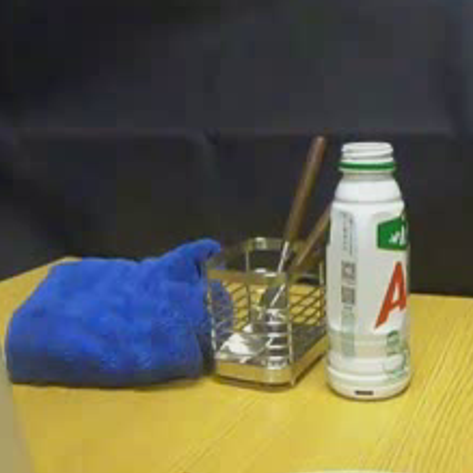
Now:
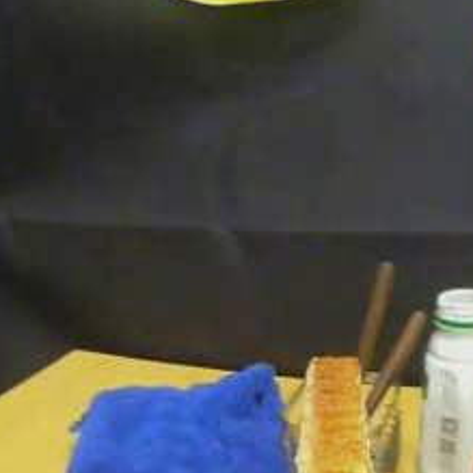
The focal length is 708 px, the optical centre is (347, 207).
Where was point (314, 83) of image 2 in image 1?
[286, 3]
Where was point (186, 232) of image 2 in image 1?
[171, 144]
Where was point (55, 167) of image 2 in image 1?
[61, 89]
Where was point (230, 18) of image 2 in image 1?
out of view
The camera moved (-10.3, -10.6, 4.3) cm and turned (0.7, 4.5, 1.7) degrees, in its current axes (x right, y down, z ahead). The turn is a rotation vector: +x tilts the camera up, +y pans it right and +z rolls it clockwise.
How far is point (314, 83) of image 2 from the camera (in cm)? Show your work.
Match in image 1: (286, 3)
Lens distortion: too large to triangulate
Estimated depth ~ 73.1 cm
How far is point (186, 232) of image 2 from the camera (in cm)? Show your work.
Match in image 1: (171, 144)
Lens distortion: too large to triangulate
Estimated depth ~ 79.9 cm
